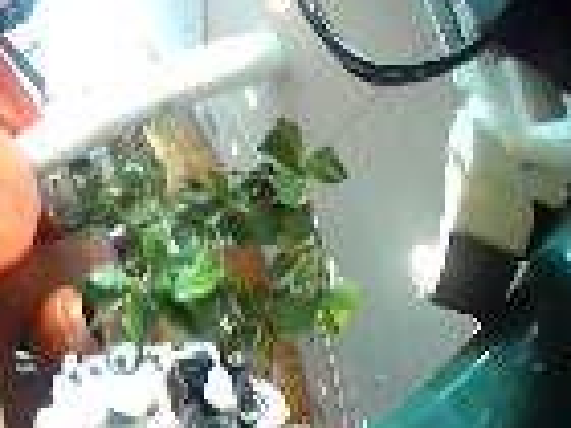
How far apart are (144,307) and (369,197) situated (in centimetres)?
248.3

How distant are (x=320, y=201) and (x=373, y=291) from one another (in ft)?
3.659

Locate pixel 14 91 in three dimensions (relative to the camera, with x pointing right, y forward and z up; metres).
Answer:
(-2.240, 2.321, 1.493)

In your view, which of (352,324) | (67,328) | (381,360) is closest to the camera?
(67,328)

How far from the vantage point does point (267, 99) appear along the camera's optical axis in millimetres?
4029

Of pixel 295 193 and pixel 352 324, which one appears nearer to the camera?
pixel 295 193

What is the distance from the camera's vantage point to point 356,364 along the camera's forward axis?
3970 mm

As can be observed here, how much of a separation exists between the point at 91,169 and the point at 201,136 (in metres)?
2.820

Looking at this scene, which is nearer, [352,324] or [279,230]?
[279,230]

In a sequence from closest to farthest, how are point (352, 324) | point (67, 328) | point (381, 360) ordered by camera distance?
1. point (67, 328)
2. point (381, 360)
3. point (352, 324)

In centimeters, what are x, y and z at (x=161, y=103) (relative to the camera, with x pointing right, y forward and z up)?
(-103.6, 293.6, 111.2)

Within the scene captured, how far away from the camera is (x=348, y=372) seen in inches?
165.14

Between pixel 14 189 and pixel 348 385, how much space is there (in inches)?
181.73

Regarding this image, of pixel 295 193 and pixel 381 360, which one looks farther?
pixel 381 360

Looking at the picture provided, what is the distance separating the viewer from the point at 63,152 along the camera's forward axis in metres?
2.498

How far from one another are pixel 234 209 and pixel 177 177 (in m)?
4.361

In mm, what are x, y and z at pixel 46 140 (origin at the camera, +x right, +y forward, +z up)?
(-1957, 2369, 877)

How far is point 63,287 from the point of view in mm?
2436

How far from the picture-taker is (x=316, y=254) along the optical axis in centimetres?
194.6

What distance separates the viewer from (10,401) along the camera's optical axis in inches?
37.44

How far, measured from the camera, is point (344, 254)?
3.691 meters

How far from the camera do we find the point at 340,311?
1940 millimetres

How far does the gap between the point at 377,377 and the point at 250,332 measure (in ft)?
7.108
